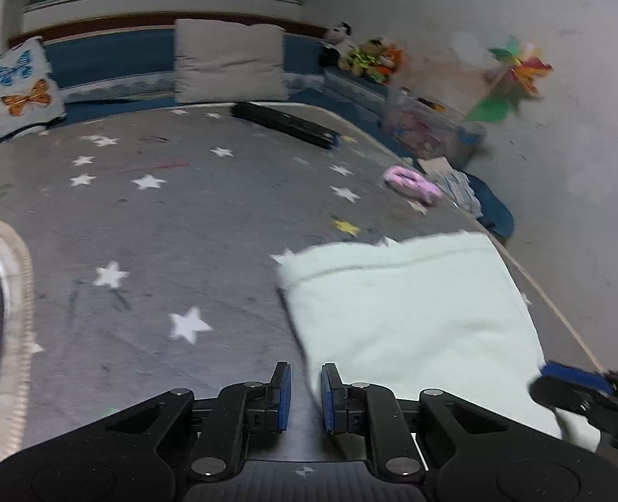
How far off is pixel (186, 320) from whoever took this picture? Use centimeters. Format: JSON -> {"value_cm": 18.1}
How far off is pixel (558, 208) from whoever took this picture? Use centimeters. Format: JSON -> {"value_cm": 108.1}
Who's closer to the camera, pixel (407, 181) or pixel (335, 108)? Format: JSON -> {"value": "pixel (407, 181)"}
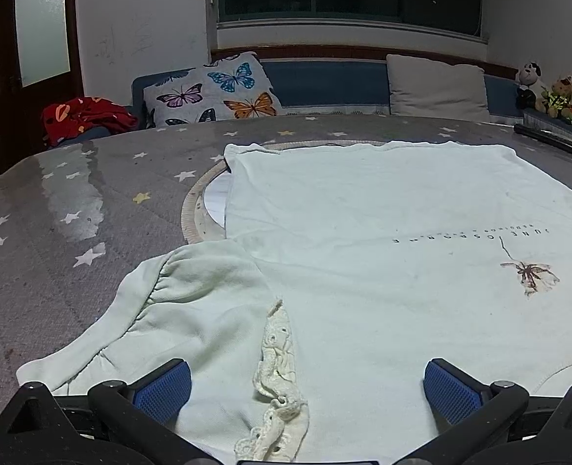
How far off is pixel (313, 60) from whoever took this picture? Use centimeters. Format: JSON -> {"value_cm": 198.2}
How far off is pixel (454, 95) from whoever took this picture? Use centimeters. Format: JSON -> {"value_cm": 171.6}
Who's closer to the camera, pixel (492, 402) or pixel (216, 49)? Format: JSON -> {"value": "pixel (492, 402)"}
